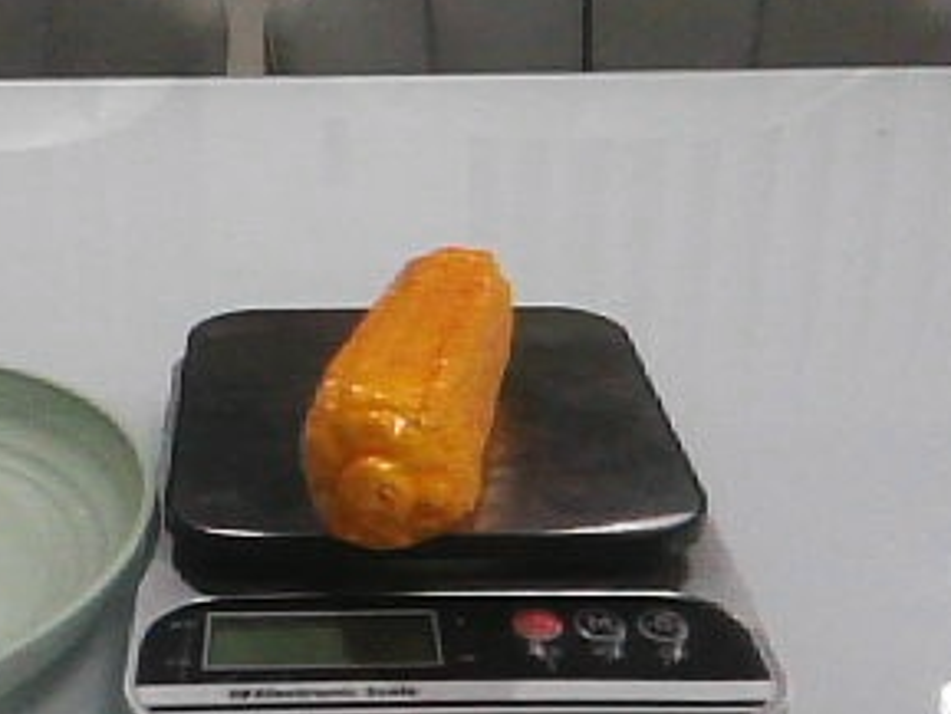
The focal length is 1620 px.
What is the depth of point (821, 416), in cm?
54.2
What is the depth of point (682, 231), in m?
0.712
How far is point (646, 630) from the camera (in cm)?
37.6
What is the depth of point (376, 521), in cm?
36.3
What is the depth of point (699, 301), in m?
0.637
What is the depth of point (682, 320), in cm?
61.7
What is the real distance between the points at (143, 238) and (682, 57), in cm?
61.2
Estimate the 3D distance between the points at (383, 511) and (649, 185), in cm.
44.7
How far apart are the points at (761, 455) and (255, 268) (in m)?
0.246
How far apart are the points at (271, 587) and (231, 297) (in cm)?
26.8
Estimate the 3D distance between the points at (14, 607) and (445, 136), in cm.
49.4
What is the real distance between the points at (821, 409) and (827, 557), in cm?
9.9
